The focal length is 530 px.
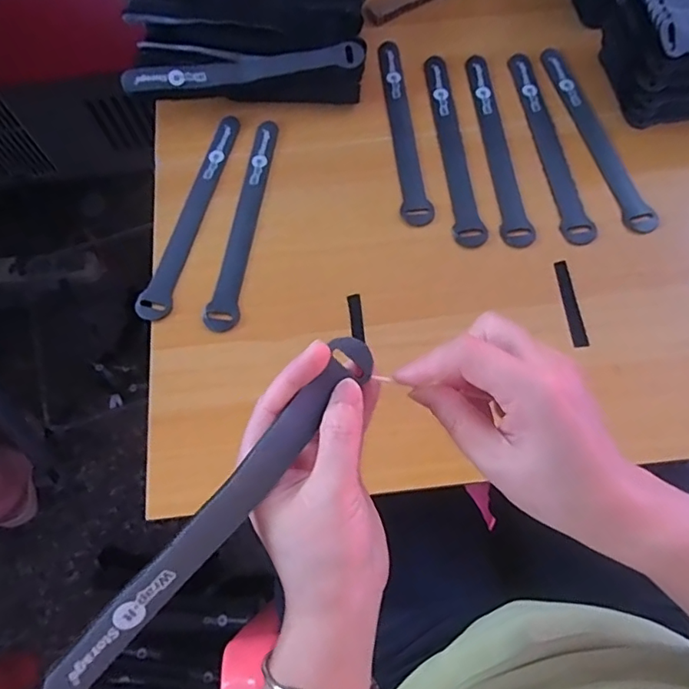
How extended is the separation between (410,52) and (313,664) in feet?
1.70

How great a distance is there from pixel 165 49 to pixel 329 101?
16.7 cm

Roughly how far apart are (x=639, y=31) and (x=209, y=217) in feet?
1.25

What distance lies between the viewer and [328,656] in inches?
9.10

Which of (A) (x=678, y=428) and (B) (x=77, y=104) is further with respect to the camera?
(B) (x=77, y=104)

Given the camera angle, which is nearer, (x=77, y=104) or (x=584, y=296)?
(x=584, y=296)

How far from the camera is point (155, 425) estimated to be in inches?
14.95

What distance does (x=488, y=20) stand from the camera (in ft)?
1.77

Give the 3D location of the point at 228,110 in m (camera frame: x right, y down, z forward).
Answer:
(-0.109, -0.220, 0.502)

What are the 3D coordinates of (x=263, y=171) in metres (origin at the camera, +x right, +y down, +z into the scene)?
(-0.071, -0.151, 0.467)

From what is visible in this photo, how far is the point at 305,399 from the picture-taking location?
25.5cm

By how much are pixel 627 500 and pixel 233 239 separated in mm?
338

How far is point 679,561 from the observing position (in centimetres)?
24.6

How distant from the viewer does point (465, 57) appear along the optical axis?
0.51 meters

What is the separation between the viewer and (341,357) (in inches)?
10.41

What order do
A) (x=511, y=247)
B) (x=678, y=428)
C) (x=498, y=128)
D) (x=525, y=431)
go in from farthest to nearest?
(x=498, y=128) > (x=511, y=247) > (x=678, y=428) > (x=525, y=431)

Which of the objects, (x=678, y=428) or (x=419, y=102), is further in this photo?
(x=419, y=102)

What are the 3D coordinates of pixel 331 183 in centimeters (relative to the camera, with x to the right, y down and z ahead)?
(-1.1, -13.7, 45.2)

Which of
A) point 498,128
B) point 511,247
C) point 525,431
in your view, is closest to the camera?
point 525,431

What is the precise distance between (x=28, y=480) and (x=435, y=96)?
764 mm

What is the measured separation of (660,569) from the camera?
0.25 metres

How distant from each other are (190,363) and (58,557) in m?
0.63

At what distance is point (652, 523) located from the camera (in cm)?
24.0
